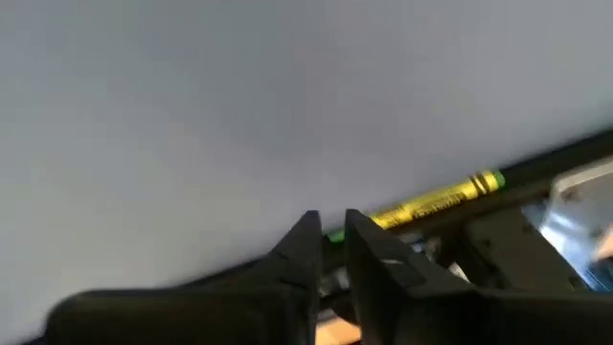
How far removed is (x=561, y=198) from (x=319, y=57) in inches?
5.91

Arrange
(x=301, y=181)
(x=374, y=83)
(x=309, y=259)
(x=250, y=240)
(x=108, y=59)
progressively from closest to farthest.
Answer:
1. (x=309, y=259)
2. (x=108, y=59)
3. (x=374, y=83)
4. (x=301, y=181)
5. (x=250, y=240)

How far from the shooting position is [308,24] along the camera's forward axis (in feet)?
0.329

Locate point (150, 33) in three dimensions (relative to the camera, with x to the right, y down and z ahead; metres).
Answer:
(-0.047, -0.043, 0.094)

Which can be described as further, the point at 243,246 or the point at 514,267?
the point at 243,246

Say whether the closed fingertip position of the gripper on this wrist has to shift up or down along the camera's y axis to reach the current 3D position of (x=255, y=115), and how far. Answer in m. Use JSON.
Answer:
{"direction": "up", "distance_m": 0.040}

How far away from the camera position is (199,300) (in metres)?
0.035

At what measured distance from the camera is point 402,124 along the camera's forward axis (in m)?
0.132

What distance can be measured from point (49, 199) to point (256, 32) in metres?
0.110

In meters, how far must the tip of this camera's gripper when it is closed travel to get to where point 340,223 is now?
0.060

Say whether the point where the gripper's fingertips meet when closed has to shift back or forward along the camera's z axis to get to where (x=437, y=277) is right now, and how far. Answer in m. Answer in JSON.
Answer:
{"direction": "back", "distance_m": 0.049}

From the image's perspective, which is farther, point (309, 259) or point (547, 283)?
point (547, 283)

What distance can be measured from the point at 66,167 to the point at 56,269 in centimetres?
7.1

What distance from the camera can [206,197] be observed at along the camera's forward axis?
0.461 feet

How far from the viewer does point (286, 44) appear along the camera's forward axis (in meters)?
0.103

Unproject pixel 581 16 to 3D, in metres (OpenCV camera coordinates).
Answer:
(0.101, -0.057, 0.114)

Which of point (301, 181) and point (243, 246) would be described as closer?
point (301, 181)

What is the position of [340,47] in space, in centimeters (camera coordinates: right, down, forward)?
(1.1, -4.3, 10.7)

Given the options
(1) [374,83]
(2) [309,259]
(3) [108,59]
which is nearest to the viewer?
(2) [309,259]

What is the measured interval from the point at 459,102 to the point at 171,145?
11.8 cm

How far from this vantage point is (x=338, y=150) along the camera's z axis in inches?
5.35

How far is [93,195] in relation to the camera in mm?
129

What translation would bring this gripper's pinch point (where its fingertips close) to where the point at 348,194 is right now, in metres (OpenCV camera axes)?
(0.010, -0.008, 0.045)

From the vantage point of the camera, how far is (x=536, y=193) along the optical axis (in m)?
0.148

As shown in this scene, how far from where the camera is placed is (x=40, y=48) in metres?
0.092

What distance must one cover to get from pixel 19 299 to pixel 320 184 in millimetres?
172

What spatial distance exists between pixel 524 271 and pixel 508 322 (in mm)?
111
